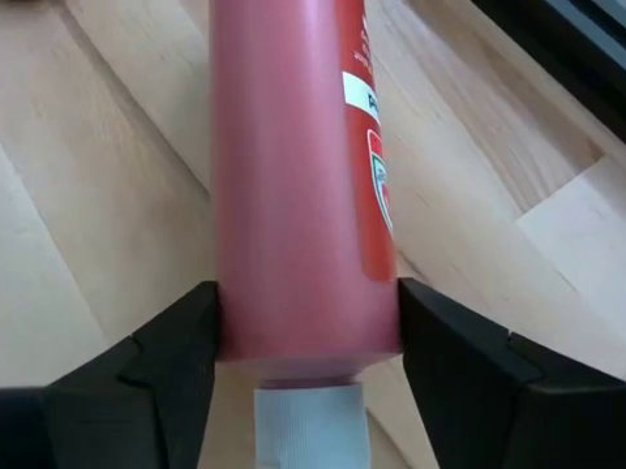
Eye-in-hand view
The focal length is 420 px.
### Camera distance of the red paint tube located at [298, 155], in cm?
9.8 cm from the camera.

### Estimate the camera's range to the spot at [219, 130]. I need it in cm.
The camera is 10.8 cm from the spot at [219, 130].

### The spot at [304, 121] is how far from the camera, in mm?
Depth: 101 mm.

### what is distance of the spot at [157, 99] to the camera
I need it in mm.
Around 159 mm.

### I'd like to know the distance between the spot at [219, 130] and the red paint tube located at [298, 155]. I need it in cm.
Roughly 2.4 cm in a straight line.

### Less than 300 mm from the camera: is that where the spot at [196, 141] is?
yep

